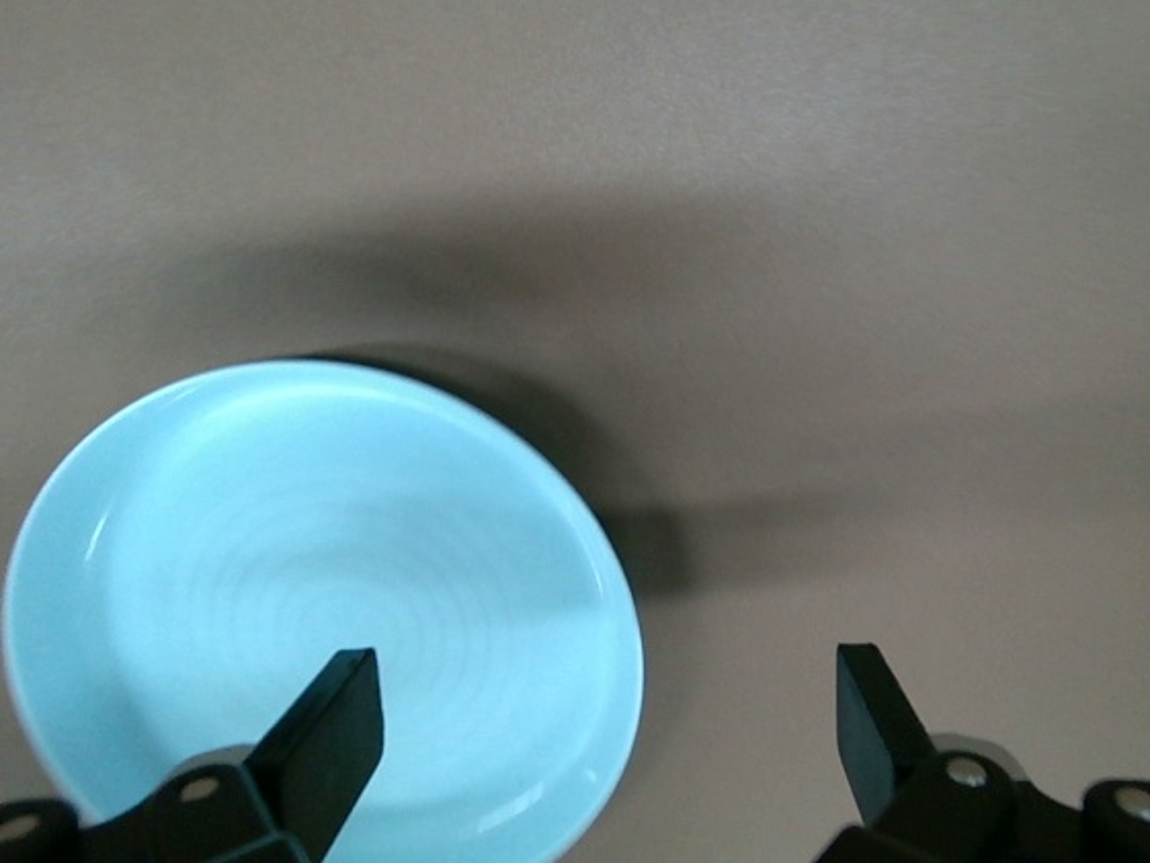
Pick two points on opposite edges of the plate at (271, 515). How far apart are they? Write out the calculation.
Real span ≈ 18.5 cm
Edges: (14, 551), (641, 669)
Span in the image = √((641 − 14)² + (669 − 551)²) = 638 px
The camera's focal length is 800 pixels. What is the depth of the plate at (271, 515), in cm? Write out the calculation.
Distance from the camera = focal length × real span / span in the image = 800 × 18.5 / 638 = 23.2 cm
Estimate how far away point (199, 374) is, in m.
0.234
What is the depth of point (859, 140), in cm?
22.2
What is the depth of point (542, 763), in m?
0.257
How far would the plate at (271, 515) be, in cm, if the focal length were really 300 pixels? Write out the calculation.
Distance from the camera = focal length × real span / span in the image = 300 × 18.5 / 638 = 8.7 cm
